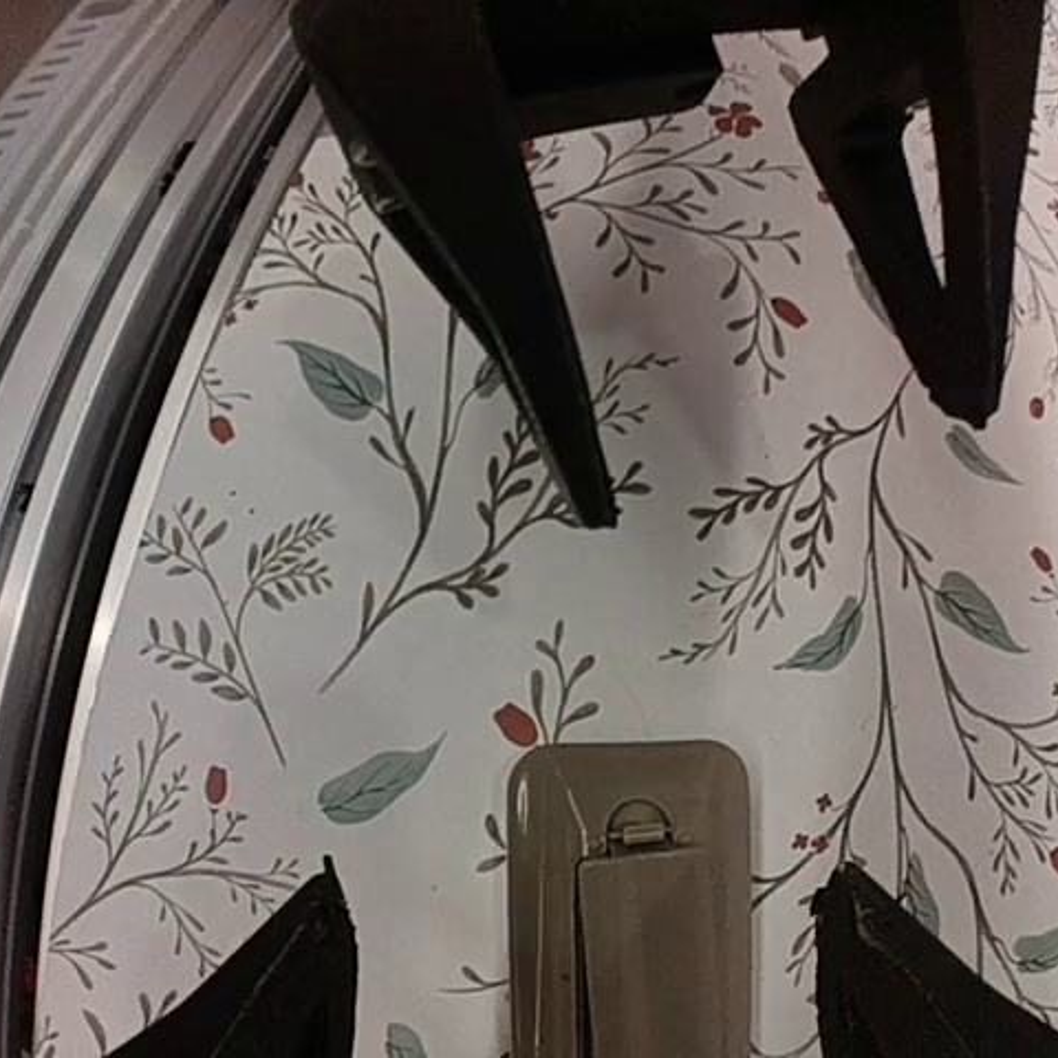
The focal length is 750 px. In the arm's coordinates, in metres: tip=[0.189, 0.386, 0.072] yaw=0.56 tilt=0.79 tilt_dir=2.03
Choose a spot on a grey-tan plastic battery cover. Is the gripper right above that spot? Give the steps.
Grey-tan plastic battery cover: at (627, 832)
Where the gripper would land: (564, 877)
Offset right in the image ≈ 0.011 m
Offset up in the image ≈ 0.008 m
Image right, in the arm's axes = (cos(yaw), sin(yaw)) = (cos(0.56), sin(0.56)) = (0.847, 0.531)
Image up, in the arm's axes = (-sin(yaw), cos(yaw)) = (-0.531, 0.847)
Move = offset right × image right + offset up × image up = 0.011 × (0.847, 0.531) + 0.008 × (-0.531, 0.847) = (0.005, 0.013) m
Goal = tip + move = (0.189, 0.386) + (0.005, 0.013) = (0.194, 0.399) m
Distance to move = √(0.005² + 0.013²) = 0.014 m
Lined up (within 0.02 m)? 0.014 < 0.02, so yes
